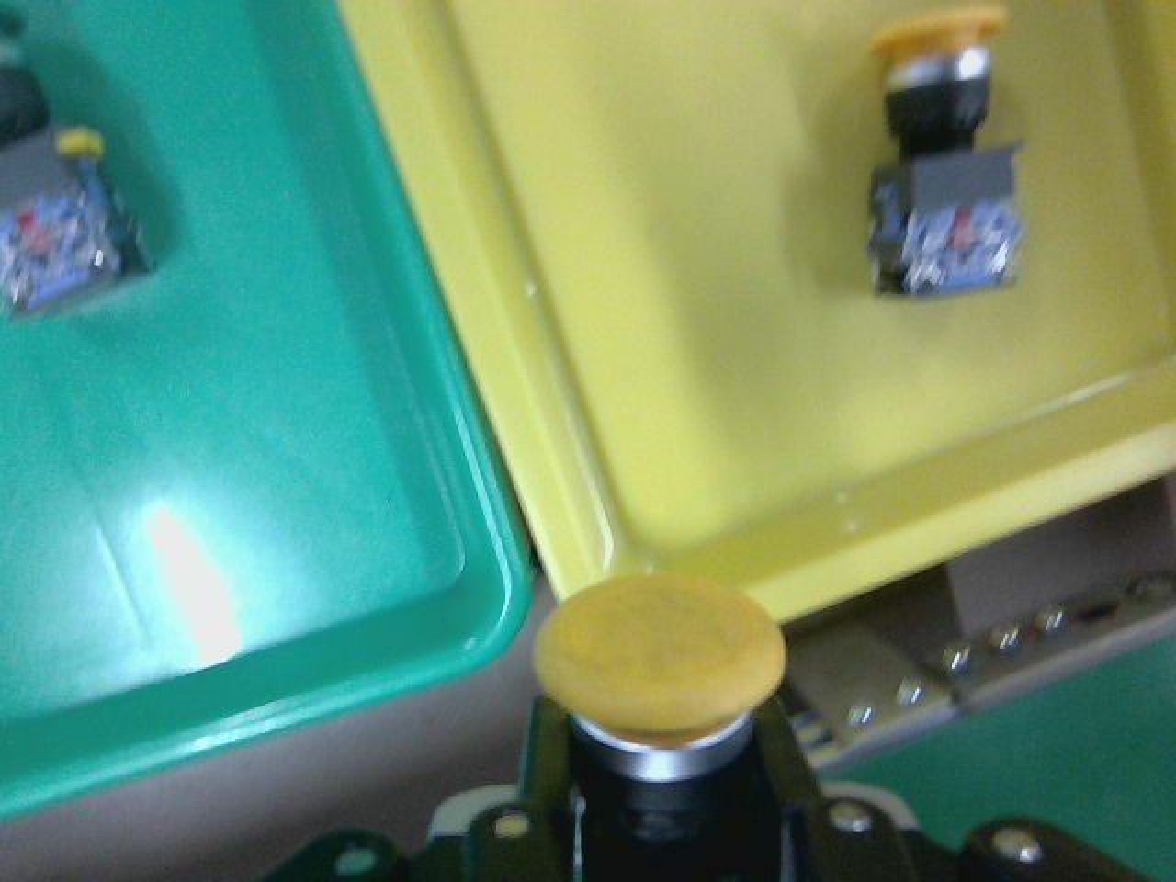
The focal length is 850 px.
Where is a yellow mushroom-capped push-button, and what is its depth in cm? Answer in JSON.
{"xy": [658, 656], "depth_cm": 12.9}
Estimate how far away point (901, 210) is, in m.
0.280
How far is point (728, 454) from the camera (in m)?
0.312
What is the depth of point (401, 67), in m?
0.254
